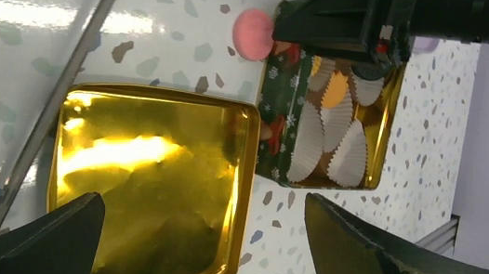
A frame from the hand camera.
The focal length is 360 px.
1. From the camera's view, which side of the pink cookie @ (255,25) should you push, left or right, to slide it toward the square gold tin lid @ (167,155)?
Right
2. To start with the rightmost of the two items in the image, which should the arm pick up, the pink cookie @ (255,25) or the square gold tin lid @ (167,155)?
The pink cookie
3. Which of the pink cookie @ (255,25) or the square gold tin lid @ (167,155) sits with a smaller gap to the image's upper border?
The pink cookie
